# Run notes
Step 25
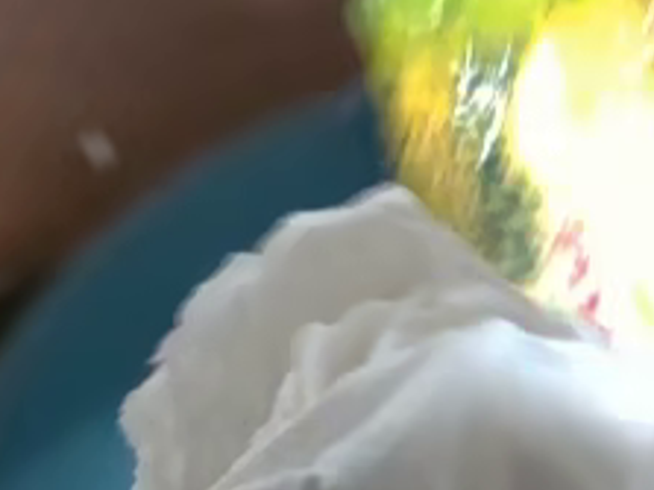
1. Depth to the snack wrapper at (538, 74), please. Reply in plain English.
It's 15.3 cm away.
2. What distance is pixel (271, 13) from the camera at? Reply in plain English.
Somewhere near 23.0 cm.
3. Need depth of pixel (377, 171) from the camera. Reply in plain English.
About 17.4 cm from the camera.
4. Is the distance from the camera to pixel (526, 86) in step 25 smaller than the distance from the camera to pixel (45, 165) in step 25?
Yep.
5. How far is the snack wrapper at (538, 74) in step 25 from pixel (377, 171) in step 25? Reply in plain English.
I'd say 3.4 cm.
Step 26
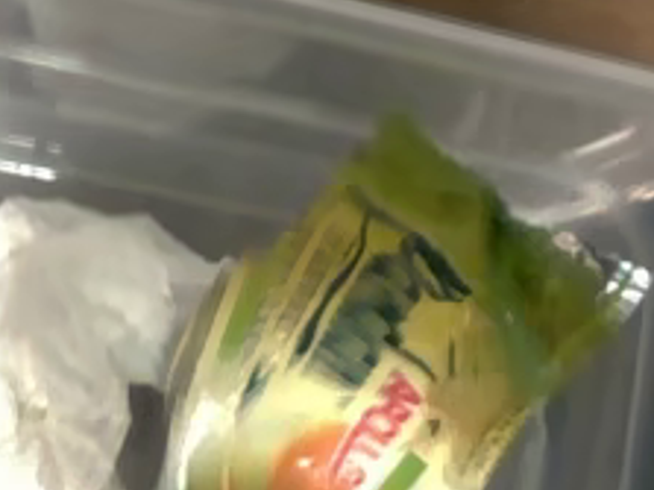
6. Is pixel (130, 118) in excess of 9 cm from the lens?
Yep.
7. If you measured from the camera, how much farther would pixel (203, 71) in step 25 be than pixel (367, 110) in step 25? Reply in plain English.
My estimate is 5.6 cm.
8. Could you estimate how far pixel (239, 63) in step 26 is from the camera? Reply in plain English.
Maybe 22.1 cm.
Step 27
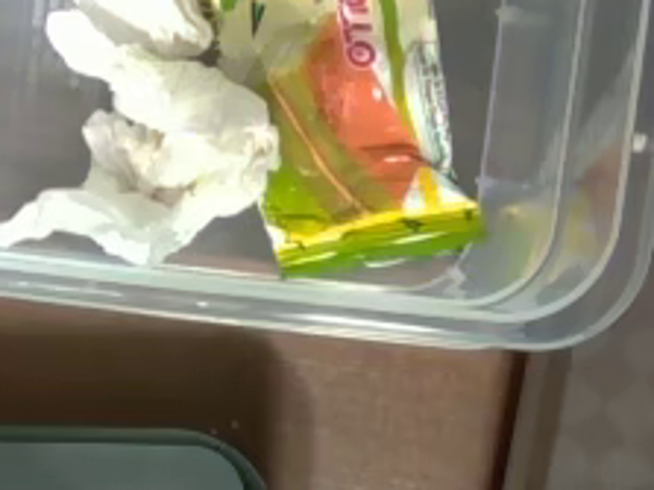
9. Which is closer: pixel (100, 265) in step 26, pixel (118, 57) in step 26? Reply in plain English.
Pixel (100, 265) in step 26 is nearer the lens.
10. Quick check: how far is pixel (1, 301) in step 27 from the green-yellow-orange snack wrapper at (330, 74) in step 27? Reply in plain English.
It's about 11.0 cm.
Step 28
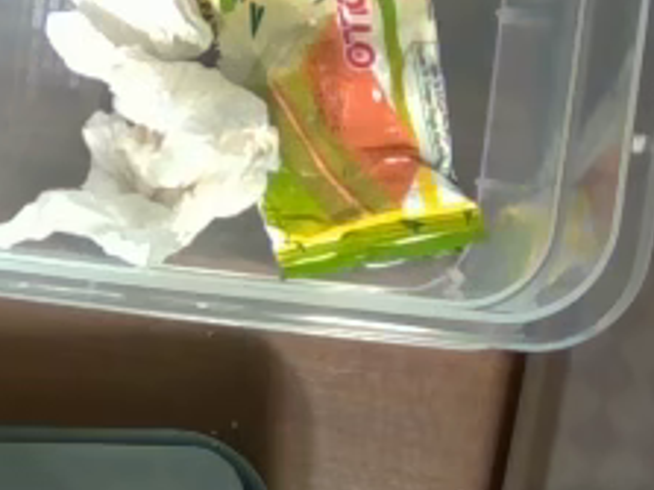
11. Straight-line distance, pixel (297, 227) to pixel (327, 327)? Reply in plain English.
I get 3.1 cm.
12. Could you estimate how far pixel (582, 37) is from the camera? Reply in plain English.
About 27.0 cm from the camera.
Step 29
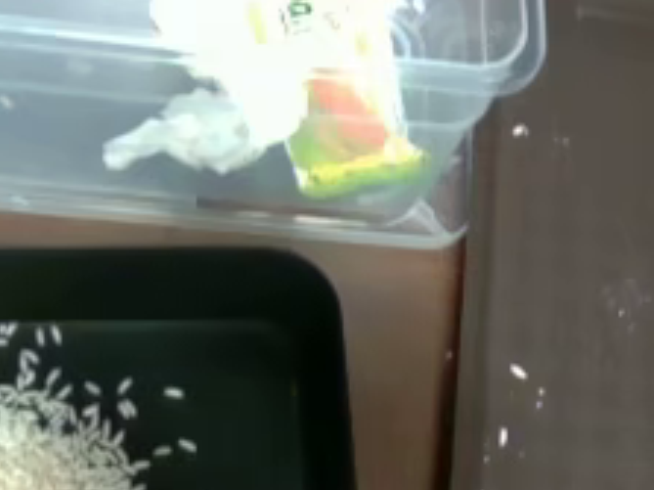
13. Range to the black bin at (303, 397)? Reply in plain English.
About 34.5 cm from the camera.
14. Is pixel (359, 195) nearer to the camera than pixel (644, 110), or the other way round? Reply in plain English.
Pixel (359, 195) sits closer.
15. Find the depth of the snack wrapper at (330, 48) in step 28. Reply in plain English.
25.3 cm from the camera.
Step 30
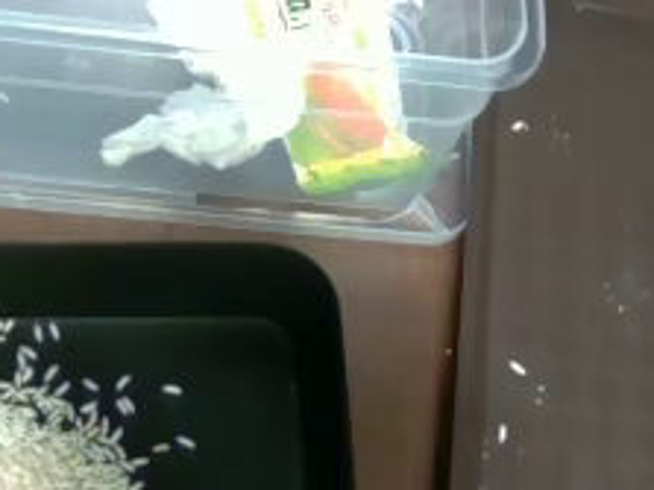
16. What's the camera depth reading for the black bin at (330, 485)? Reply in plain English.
Close to 32.1 cm.
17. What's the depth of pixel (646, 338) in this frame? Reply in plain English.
Estimated at 38.1 cm.
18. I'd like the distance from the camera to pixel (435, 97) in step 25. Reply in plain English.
15.8 cm.
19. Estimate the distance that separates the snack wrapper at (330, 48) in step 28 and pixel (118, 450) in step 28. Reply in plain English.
Straight line: 12.3 cm.
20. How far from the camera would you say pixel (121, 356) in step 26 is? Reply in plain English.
Roughly 17.5 cm.
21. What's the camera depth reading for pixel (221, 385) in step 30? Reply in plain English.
34.3 cm.
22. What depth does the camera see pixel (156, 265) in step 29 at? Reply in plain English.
It's about 33.1 cm away.
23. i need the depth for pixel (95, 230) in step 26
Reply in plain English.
I'd estimate 17.1 cm.
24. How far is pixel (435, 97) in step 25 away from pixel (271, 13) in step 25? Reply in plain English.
Around 8.4 cm, point to point.
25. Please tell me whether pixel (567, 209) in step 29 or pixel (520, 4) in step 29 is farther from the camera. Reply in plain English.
Pixel (567, 209) in step 29 is the farther one.
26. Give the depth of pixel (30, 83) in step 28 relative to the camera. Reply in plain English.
Estimated at 26.6 cm.
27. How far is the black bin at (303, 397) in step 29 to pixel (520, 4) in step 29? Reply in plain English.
Best guess: 15.2 cm.
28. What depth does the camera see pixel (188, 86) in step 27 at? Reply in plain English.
It's roughly 23.0 cm from the lens.
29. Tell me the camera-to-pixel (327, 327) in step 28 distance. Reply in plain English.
Its depth is about 26.5 cm.
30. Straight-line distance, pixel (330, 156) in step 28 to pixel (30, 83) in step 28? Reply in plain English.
They're about 8.7 cm apart.
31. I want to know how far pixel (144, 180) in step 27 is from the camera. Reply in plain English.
About 23.2 cm from the camera.
